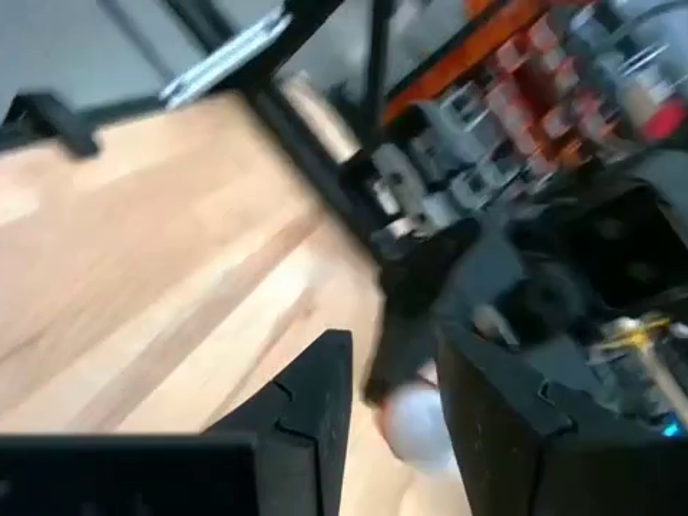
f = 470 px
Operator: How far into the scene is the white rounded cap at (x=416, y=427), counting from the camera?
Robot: 4.5 inches
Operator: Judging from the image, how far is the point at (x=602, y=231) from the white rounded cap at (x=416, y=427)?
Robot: 4.5 inches
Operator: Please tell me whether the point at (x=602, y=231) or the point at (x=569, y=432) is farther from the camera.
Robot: the point at (x=602, y=231)
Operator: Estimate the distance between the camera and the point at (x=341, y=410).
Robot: 3.2 inches
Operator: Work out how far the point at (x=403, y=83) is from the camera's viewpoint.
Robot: 91.1 inches
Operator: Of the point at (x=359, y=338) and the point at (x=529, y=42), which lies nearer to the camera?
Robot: the point at (x=359, y=338)
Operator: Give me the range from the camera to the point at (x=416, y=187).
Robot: 7.7 inches
